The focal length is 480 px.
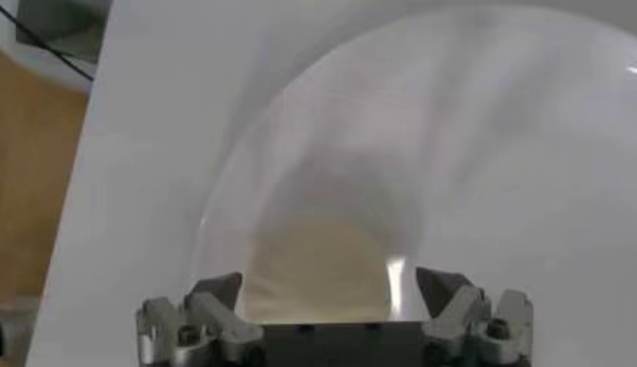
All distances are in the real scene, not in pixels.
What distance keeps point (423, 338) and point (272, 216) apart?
133 mm

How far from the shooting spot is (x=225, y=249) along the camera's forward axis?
263mm

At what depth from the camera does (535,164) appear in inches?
10.41

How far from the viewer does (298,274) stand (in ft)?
0.897

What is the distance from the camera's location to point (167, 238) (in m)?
0.288

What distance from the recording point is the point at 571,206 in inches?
10.38

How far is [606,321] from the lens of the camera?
0.865 ft

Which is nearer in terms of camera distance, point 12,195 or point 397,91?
point 397,91

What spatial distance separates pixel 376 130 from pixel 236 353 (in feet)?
0.511

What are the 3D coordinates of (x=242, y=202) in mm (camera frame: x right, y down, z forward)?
(-42, 10, 262)

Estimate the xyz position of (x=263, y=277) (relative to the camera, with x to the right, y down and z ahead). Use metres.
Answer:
(-0.031, 0.053, 0.268)

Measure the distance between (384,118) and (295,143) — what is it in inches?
2.02

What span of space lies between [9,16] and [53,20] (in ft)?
0.942

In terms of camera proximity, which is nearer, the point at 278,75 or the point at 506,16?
the point at 506,16

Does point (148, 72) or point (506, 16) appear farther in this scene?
point (148, 72)

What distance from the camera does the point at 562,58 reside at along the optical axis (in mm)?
246

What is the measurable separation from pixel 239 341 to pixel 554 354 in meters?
0.204

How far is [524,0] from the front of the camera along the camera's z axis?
0.269 m

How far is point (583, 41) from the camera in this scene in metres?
0.241

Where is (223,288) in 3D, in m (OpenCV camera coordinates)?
(-0.039, 0.043, 0.194)

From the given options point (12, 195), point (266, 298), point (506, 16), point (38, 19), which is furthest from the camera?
point (12, 195)

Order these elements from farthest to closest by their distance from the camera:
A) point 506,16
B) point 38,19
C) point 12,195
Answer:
point 12,195
point 38,19
point 506,16

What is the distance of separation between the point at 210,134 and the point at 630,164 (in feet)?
0.780
